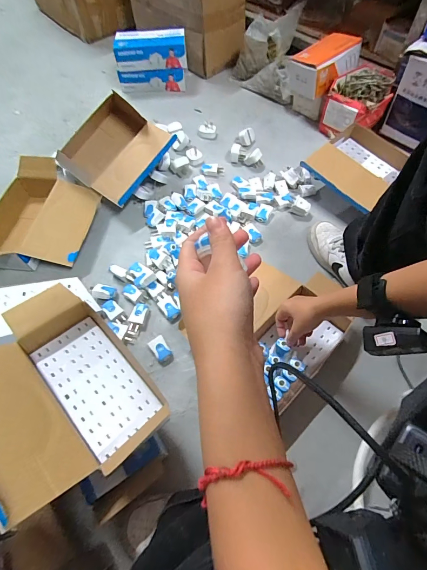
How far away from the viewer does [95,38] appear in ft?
3.729

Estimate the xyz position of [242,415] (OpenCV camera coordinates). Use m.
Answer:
(0.014, 0.059, 0.153)

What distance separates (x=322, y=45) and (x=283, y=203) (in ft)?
1.550

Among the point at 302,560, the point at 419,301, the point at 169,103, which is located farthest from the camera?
the point at 169,103

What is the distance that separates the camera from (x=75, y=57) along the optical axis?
109.7 centimetres

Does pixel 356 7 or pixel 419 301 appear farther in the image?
pixel 356 7

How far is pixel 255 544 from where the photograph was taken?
13.3cm

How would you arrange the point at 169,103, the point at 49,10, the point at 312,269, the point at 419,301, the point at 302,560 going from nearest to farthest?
the point at 302,560 < the point at 419,301 < the point at 312,269 < the point at 169,103 < the point at 49,10

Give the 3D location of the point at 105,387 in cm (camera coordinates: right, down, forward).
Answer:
(-16.5, 15.4, 50.9)

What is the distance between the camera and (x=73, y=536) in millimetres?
468

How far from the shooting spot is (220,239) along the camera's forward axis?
214 millimetres

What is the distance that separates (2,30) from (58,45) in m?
0.239

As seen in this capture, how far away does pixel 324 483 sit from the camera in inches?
20.10

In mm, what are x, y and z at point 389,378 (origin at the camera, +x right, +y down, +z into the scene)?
(311, 160, 566)

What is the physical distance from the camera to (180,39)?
3.025ft

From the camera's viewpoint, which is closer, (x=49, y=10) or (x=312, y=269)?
(x=312, y=269)

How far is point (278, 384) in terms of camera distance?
0.529 metres

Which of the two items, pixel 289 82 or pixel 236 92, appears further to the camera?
pixel 236 92

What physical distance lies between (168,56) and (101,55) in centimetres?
35.5

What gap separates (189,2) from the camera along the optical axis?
2.800ft

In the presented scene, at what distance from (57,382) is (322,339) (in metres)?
0.453

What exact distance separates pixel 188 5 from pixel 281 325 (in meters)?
0.943

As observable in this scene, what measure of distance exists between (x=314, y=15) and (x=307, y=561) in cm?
127.2
